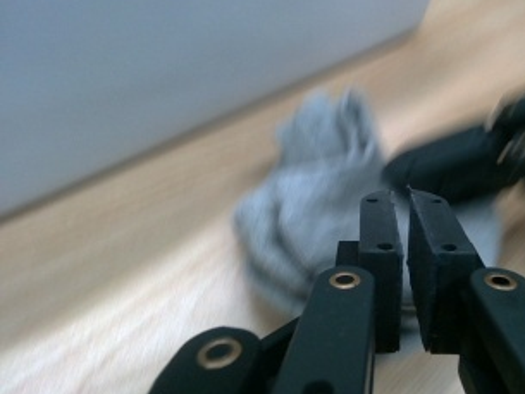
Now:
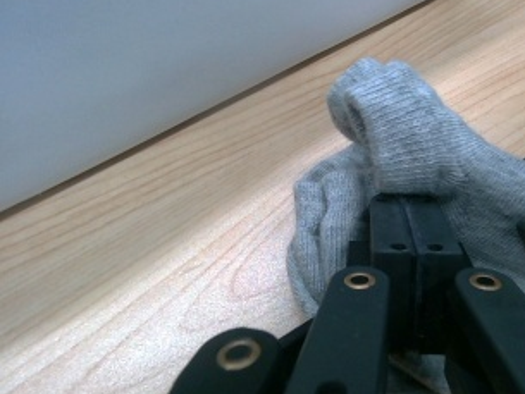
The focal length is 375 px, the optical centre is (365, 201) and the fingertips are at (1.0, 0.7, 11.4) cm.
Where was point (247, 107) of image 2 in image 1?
[241, 129]
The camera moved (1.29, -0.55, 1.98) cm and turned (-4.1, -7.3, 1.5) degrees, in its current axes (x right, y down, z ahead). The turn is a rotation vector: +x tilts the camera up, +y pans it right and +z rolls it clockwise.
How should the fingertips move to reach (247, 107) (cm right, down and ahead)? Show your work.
Match in image 1: (241, 129)
Lens distortion: small
With the camera's turn undone = (241, 129) rotated by (4.1, 7.3, -1.5) degrees = (288, 106)
Disparity in x = 288 - 247 = 41 px
Pixels from centre = 288 - 365 = -77 px
Depth = (focal length * move right - pixels from centre * move ahead) / disparity = (375 * 1.29 - (-77) * 1.98) / 41 = (483.75 - (-152.46)) / 41 = 636.21 / 41 = 15.5 cm
Right of the camera = (x - centre x) * depth / focal length = (247 - 365) * 15.5 / 375 = -4.9 cm
Down from the camera = (y - centre y) * depth / focal length = (107 - 201) * 15.5 / 375 = -3.9 cm
From the fingertips = (right, down, depth) - fingertips = (-4.9, -3.9, 15.5) - (1.0, 0.7, 11.4) = (-5.9, -4.6, 4.1) cm
Would closing now pinch that exact spot? no
